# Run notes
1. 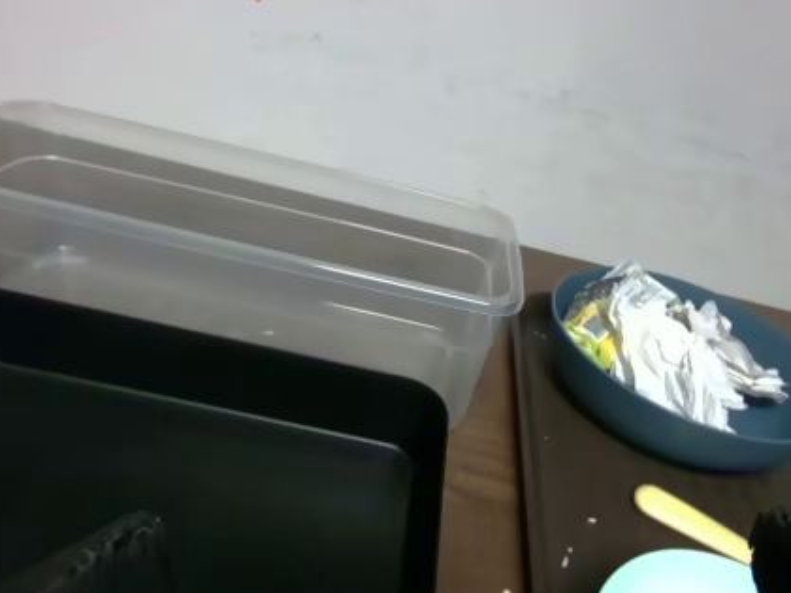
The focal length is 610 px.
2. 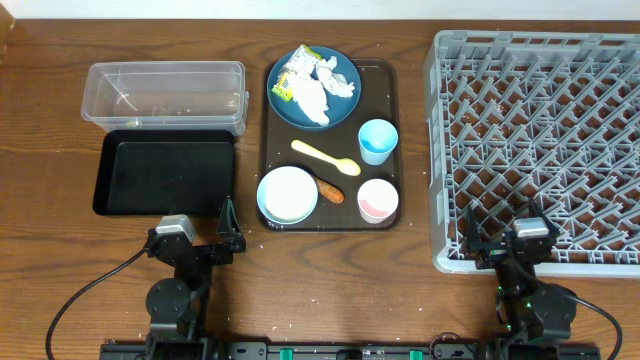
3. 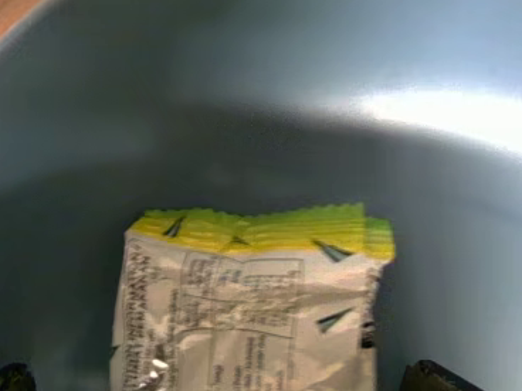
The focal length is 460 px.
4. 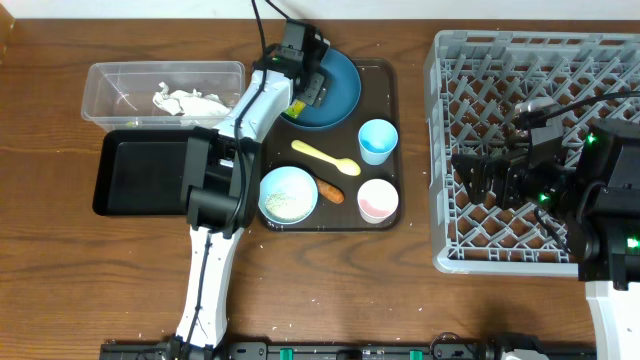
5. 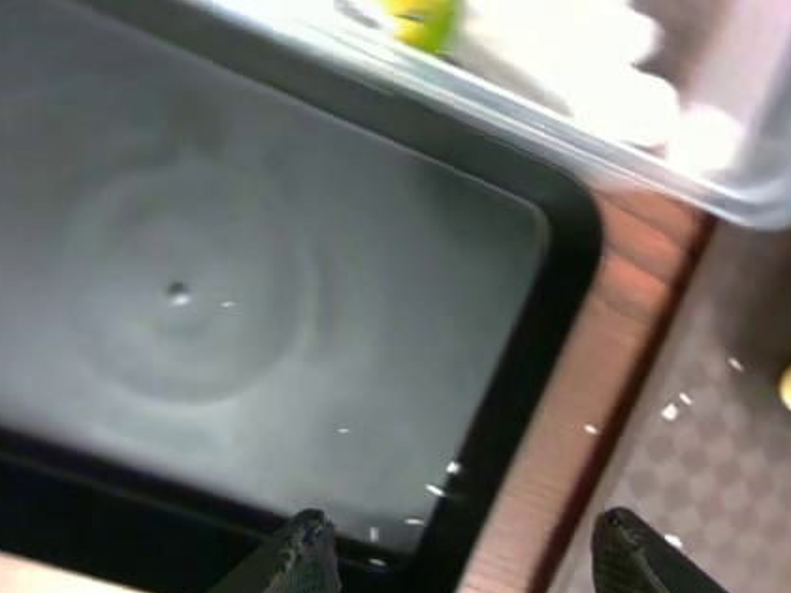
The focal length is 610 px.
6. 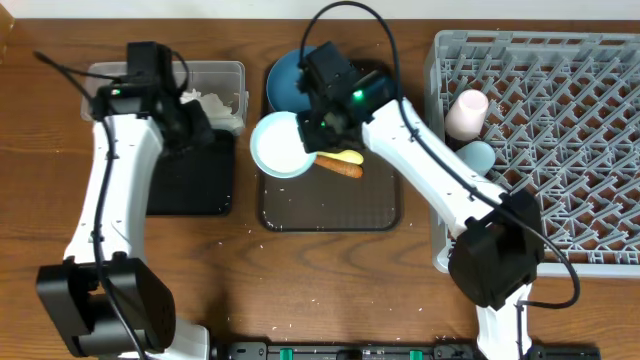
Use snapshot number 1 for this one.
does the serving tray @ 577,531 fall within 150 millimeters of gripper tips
no
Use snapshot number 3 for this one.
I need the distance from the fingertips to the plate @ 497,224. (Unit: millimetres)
approx. 69 millimeters
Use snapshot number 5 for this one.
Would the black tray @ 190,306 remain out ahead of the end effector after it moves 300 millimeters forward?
no
